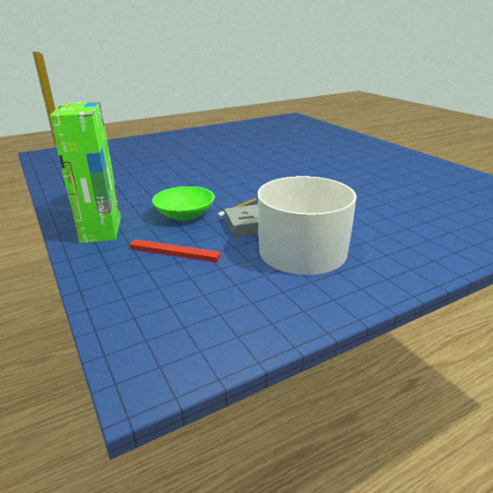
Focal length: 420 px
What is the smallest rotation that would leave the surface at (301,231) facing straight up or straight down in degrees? 89°
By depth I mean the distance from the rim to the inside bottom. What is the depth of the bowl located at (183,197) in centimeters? 3.3 cm
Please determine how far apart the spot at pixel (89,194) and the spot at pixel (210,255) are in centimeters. 25.3 cm
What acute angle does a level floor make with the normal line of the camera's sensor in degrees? 30°
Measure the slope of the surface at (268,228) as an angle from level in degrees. 89°
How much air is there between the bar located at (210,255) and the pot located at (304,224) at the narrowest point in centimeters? 7.2 cm
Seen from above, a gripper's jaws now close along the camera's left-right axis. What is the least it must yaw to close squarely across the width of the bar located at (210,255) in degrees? 72°
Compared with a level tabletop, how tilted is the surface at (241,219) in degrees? 4°
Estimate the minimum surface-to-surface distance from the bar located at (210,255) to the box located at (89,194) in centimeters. 4.8 cm
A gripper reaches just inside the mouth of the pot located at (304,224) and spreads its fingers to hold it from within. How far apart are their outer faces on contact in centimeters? 16.1 cm
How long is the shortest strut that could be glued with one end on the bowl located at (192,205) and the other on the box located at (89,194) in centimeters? 7.3 cm
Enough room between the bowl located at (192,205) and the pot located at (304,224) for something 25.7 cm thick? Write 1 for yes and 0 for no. 0
